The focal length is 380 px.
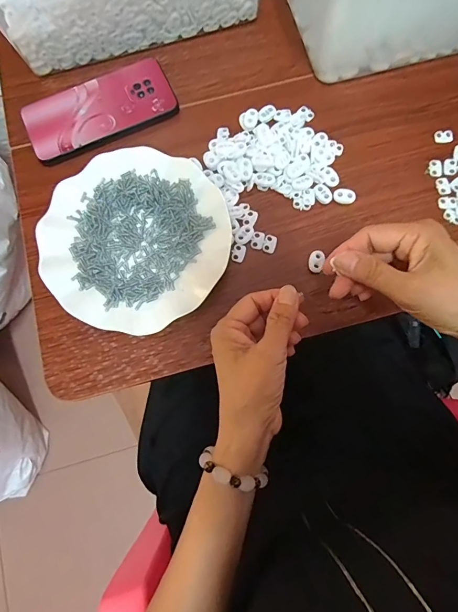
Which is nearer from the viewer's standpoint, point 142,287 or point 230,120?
point 142,287

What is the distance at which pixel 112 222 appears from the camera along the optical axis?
0.390m

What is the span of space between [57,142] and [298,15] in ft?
1.020

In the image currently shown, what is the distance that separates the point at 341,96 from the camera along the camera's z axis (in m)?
0.426

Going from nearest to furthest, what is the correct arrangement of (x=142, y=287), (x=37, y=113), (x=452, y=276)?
(x=452, y=276) < (x=142, y=287) < (x=37, y=113)

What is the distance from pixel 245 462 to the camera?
0.891ft

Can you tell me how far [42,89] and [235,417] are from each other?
17.27 inches

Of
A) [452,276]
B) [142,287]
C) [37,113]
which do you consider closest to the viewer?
[452,276]

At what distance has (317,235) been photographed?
1.284 feet

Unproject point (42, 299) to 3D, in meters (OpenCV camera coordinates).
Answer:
(-0.187, -0.007, 0.380)

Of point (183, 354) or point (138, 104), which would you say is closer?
point (183, 354)

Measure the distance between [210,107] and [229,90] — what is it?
3.0 centimetres

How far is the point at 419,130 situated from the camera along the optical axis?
1.358 ft

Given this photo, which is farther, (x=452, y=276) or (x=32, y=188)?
(x=32, y=188)

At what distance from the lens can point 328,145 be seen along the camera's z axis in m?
0.405

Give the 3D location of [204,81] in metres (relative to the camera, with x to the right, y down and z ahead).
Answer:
(-0.029, -0.261, 0.440)

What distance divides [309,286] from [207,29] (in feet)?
1.071

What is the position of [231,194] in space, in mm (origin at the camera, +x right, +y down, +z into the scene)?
(2, -116, 395)

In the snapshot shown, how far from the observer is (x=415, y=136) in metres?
0.413

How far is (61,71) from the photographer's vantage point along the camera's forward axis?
17.35 inches

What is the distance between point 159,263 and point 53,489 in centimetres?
96.9

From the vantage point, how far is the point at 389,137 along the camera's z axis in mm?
413

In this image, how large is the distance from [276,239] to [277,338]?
14.1 centimetres
